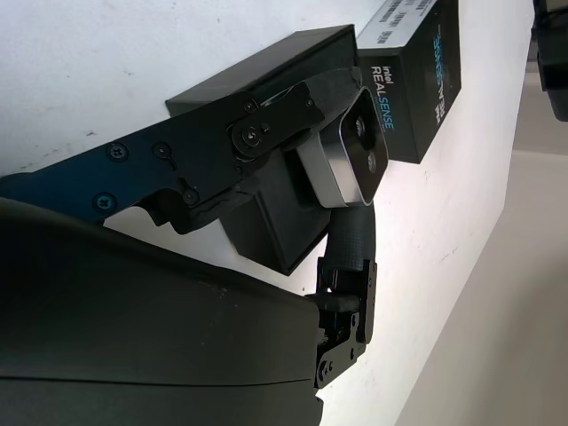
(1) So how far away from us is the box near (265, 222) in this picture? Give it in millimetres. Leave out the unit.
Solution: 141
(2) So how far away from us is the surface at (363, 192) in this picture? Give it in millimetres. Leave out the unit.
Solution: 134
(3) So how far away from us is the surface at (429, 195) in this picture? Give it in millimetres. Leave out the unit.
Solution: 406
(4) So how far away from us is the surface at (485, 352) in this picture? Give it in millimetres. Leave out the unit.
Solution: 666
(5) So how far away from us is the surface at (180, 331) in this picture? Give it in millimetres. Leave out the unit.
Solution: 63
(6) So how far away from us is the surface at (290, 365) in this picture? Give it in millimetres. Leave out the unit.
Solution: 87
